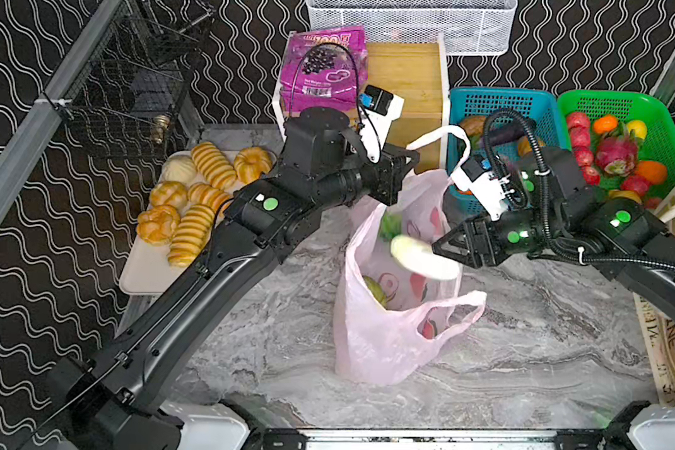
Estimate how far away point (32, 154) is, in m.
0.670
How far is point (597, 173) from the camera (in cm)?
107.1
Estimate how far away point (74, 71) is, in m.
0.761
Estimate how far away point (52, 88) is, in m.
0.732
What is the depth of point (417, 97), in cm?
81.6
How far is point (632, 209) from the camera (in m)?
0.522
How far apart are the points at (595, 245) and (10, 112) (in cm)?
79.7
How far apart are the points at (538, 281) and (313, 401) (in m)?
0.491
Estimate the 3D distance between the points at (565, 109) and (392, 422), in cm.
81.2
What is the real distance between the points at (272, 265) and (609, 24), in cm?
92.4
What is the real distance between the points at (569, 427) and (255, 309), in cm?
60.5
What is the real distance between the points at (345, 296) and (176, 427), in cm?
28.3
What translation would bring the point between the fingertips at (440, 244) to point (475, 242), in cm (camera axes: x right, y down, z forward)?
3.9, -1.4, -7.7
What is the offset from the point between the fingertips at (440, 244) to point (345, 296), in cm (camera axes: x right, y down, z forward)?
-14.1, 7.8, 0.6
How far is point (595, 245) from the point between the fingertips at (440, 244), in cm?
24.5
